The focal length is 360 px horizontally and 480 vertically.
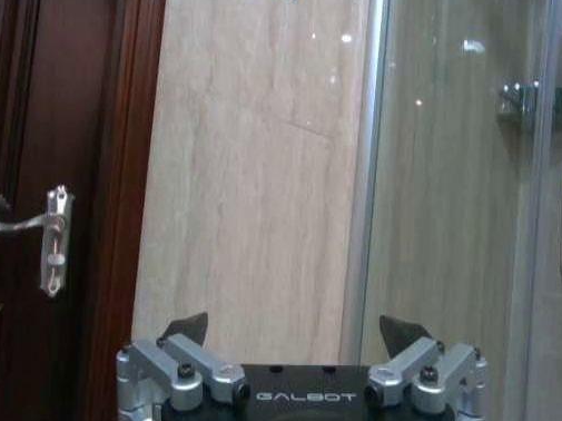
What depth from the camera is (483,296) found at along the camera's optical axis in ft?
2.12

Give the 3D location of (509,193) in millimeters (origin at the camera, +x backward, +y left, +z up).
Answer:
(-630, -397, 23)

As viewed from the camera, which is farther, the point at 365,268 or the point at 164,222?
the point at 365,268

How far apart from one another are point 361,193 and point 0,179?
2.329ft

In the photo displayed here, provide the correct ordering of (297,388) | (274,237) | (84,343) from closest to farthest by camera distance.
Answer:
(297,388) → (84,343) → (274,237)

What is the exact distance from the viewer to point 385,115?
0.85m

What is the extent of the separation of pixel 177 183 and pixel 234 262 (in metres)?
0.16

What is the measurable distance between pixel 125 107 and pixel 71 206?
0.574ft

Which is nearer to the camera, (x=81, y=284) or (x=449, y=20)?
(x=81, y=284)

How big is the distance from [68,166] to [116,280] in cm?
19.3

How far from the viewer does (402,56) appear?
852 millimetres

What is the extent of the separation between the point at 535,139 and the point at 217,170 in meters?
0.56

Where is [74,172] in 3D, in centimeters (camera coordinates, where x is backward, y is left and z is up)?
(-64.9, 37.6, 5.3)

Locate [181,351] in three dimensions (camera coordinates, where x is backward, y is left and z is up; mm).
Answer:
(-150, 41, -44)

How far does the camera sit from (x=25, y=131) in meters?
0.62

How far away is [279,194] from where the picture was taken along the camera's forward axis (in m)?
0.76

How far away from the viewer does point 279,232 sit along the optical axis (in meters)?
0.76

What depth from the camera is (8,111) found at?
1.991ft

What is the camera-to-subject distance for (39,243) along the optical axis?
622mm

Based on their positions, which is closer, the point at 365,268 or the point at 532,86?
the point at 532,86

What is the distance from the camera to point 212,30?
2.260 feet

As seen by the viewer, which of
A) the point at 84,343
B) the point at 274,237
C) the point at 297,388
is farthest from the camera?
the point at 274,237

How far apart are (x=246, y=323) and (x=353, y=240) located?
0.29 metres
